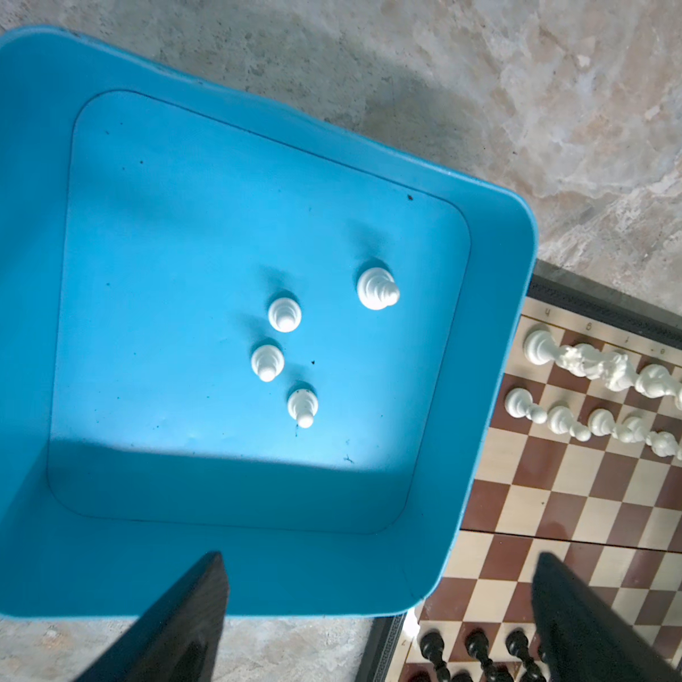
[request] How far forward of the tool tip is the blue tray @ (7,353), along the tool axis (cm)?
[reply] ~5.9 cm
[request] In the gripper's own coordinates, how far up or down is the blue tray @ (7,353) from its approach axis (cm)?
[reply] up by 2.7 cm
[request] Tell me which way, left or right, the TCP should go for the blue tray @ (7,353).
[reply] left
